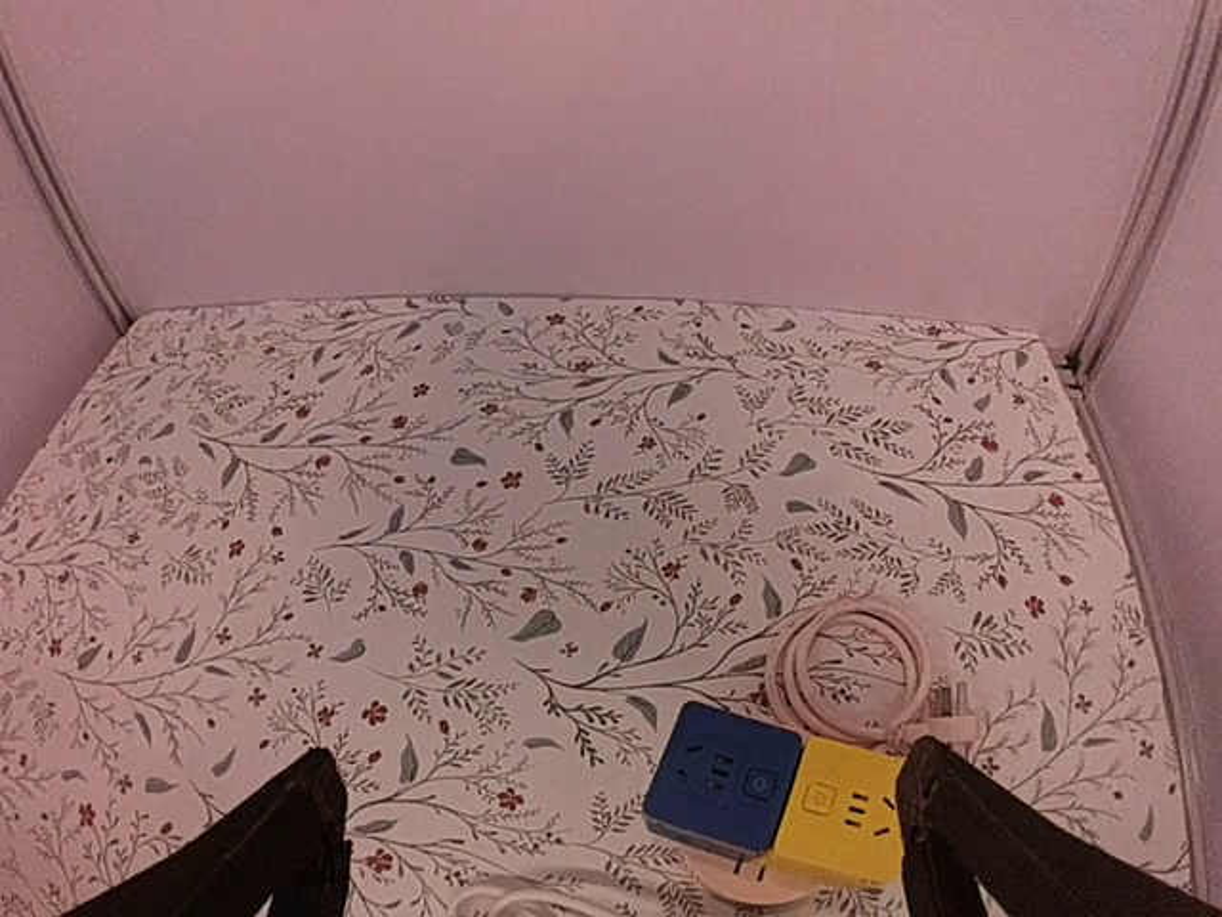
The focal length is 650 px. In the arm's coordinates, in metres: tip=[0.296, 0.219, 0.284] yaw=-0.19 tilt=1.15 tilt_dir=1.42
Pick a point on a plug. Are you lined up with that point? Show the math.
Plug: at (722, 778)
Going straight down, the gripper lands at: (661, 886)
Gap right in the picture ≈ 0.031 m
Gap up in the picture ≈ 0.043 m
Picture right, in the arm's axes = (cos(yaw), sin(yaw)) = (cos(-0.19), sin(-0.19)) = (0.982, -0.189)
Picture up, in the arm's axes = (-sin(yaw), cos(yaw)) = (0.189, 0.982)
Move = gap right × picture right + gap up × picture up = 0.031 × (0.982, -0.189) + 0.043 × (0.189, 0.982) = (0.039, 0.036) m
Goal = tip + move = (0.296, 0.219) + (0.039, 0.036) = (0.335, 0.255) m
Distance to move = √(0.039² + 0.036²) = 0.053 m
Lined up (within 0.02 m)? 0.053 ≥ 0.02, so no
